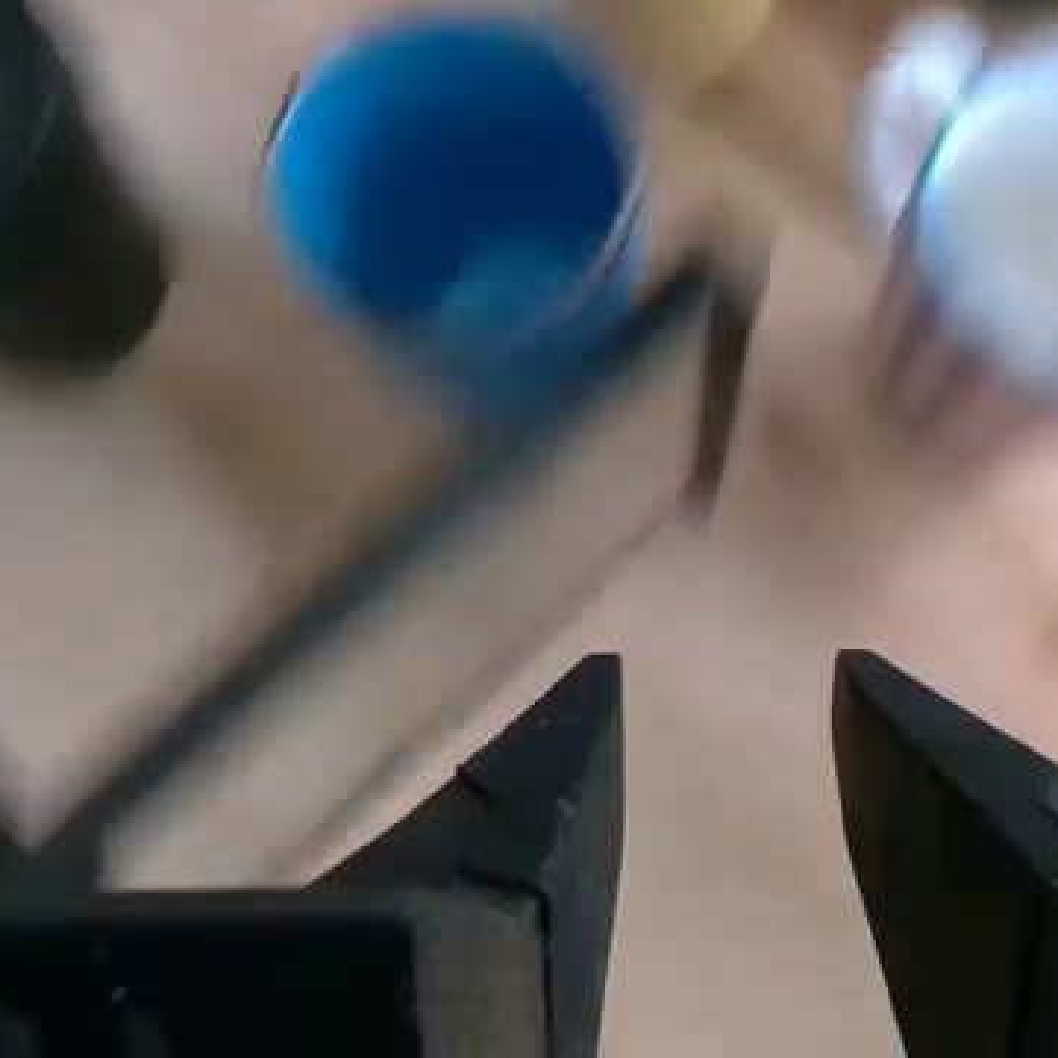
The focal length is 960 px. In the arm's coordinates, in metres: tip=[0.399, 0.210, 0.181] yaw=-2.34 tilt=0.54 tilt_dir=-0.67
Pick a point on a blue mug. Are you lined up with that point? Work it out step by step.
Blue mug: at (456, 163)
Where the gripper would land: (719, 702)
Error right in the picture ~ -0.075 m
Error up in the picture ~ 0.157 m
Picture right, in the arm's axes = (cos(yaw), sin(yaw)) = (cos(-2.34), sin(-2.34)) = (-0.696, -0.718)
Picture up, in the arm's axes = (-sin(yaw), cos(yaw)) = (0.718, -0.696)
Move = error right * picture right + error up * picture up = -0.075 * (-0.696, -0.718) + 0.157 * (0.718, -0.696) = (0.165, -0.055) m
Goal = tip + move = (0.399, 0.210) + (0.165, -0.055) = (0.564, 0.155) m
Length of the move = sqrt(0.165**2 + (-0.055)**2) = 0.174 m
Lined up (within 0.02 m)? 0.174 >= 0.02, so no
